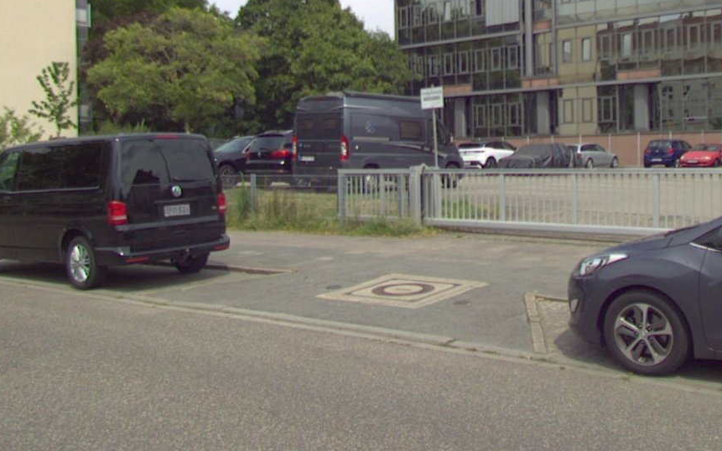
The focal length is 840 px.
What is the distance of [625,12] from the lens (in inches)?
1952

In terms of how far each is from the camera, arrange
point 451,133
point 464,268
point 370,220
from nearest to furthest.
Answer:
point 464,268
point 370,220
point 451,133

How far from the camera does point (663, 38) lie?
48.1 meters

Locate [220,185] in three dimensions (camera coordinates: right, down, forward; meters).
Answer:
(-1.92, -0.55, 11.66)

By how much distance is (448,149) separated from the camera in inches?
938

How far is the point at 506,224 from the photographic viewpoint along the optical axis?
46.8 ft

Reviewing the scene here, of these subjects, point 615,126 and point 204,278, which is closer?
point 204,278

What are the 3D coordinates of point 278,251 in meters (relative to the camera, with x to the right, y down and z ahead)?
(-1.18, 0.35, 12.35)

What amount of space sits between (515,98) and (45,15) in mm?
29685

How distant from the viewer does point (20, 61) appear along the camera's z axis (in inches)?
1803

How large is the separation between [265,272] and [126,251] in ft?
5.53

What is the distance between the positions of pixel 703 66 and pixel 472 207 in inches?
1473

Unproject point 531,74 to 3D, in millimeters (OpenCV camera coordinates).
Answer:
(11388, -9751, 54592)

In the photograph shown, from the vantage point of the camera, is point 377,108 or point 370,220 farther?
point 377,108

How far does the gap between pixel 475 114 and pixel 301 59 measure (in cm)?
1275

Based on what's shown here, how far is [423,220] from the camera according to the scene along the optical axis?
1474 centimetres

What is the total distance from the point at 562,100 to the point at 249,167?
39684 mm

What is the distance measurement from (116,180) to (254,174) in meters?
6.94

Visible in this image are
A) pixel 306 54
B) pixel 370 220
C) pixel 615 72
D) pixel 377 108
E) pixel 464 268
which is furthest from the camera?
pixel 306 54

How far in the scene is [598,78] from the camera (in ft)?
168

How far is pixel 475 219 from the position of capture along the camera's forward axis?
14.3 metres

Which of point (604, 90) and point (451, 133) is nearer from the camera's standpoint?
point (451, 133)

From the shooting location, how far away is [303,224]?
16008 mm
